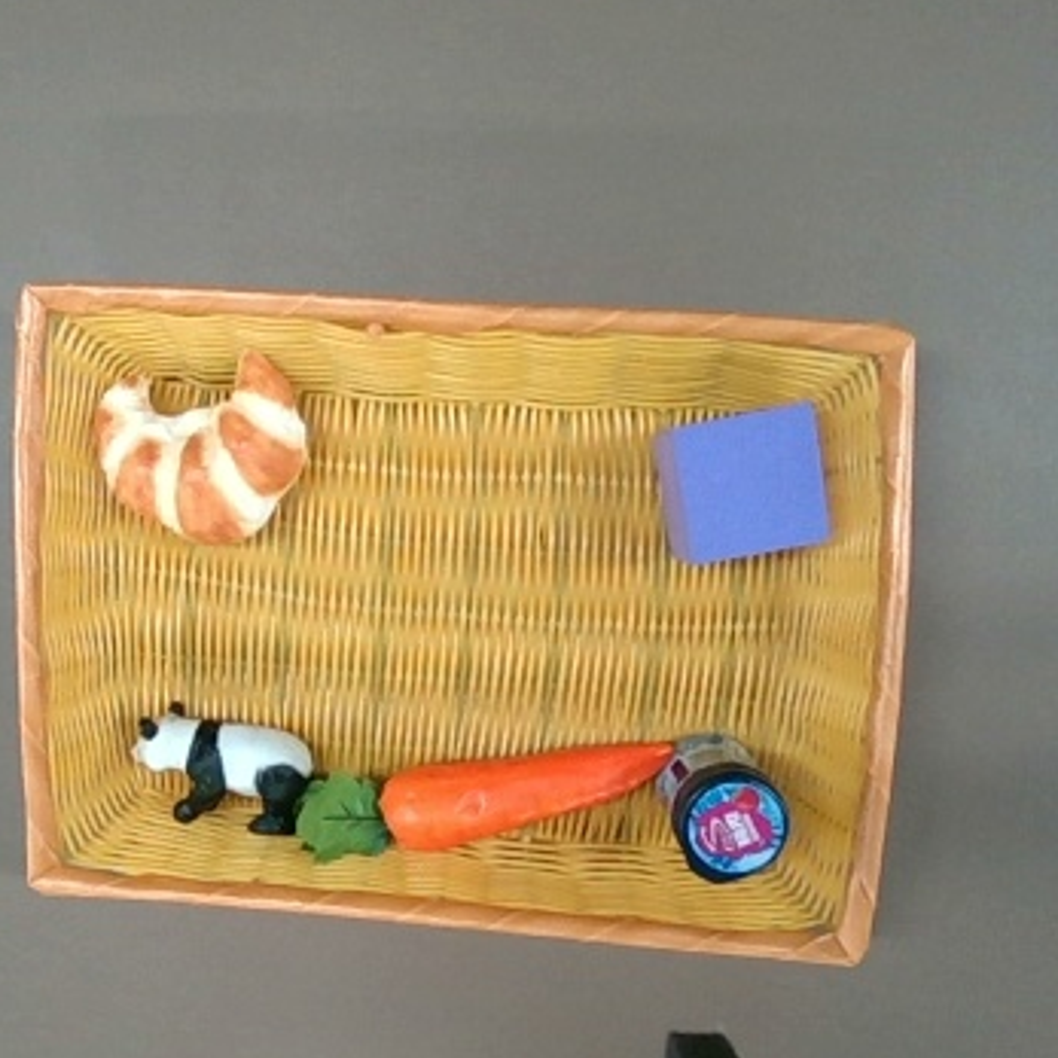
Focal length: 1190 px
If the panda toy gets towed away from the middle of the image, which side goes last, right or left?
A: right
B: left

A: right

Excluding the object nearer the right edge of the view, which one remains, the carrot or the panda toy?
A: the panda toy
B: the carrot

A: the panda toy

